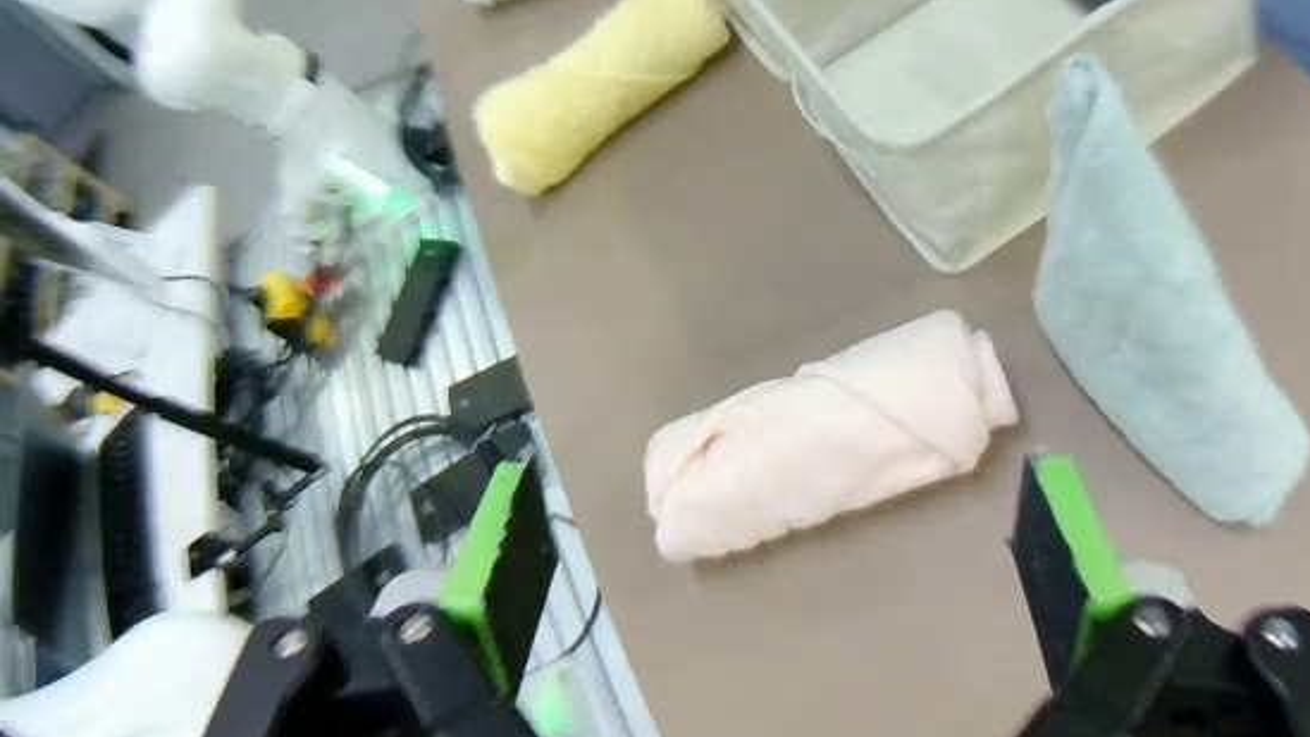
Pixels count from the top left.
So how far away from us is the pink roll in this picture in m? The depth is 0.445 m.
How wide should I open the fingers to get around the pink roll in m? That'd be about 0.083 m.
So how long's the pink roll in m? It measures roughly 0.211 m.
